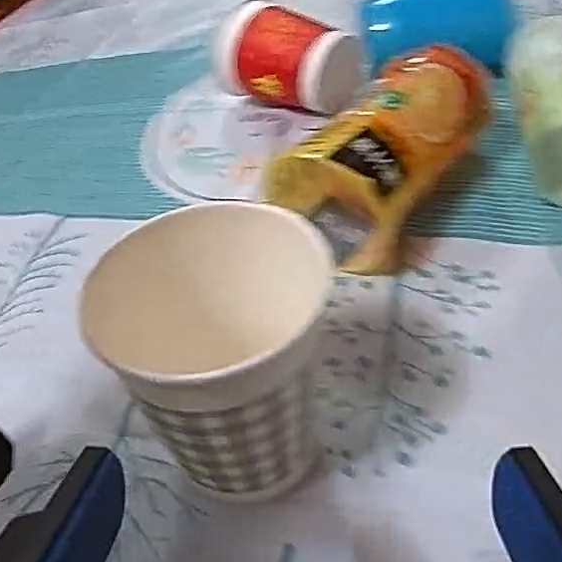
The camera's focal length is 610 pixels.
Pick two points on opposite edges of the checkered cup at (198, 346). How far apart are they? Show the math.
Actual size ≈ 6.5 cm
Opposite edges: (83, 336), (315, 358)
Size in pixels = √((315 - 83)² + (358 - 336)²) = 233 px
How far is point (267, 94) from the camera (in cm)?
37.8
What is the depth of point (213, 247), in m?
0.194
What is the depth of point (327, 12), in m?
0.514
